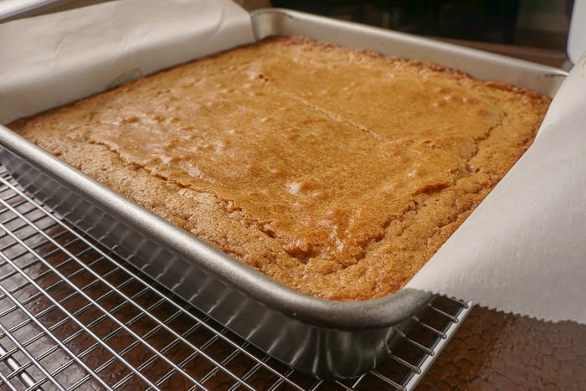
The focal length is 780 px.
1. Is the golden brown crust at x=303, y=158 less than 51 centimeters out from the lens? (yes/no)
Yes.
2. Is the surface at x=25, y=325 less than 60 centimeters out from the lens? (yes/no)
Yes.
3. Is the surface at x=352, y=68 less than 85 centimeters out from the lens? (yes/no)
Yes.
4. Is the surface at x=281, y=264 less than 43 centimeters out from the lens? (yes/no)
Yes.
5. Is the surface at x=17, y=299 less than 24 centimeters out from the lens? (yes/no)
No.
